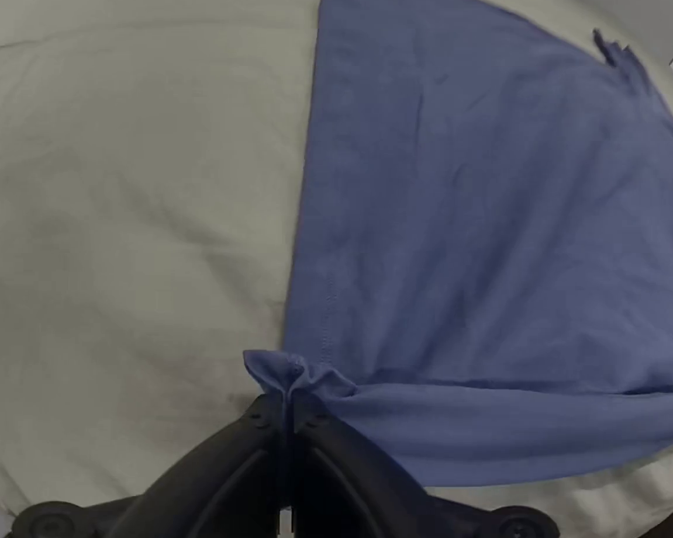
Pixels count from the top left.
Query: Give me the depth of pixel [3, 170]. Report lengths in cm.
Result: Approximately 13.7 centimeters
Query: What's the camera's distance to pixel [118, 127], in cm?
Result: Approximately 15.6 centimeters
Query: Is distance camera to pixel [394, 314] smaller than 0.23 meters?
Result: Yes
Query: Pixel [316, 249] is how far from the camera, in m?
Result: Approximately 0.171 meters
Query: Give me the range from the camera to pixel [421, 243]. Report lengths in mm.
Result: Approximately 185 millimeters
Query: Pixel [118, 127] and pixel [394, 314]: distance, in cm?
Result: Approximately 19.3 centimeters
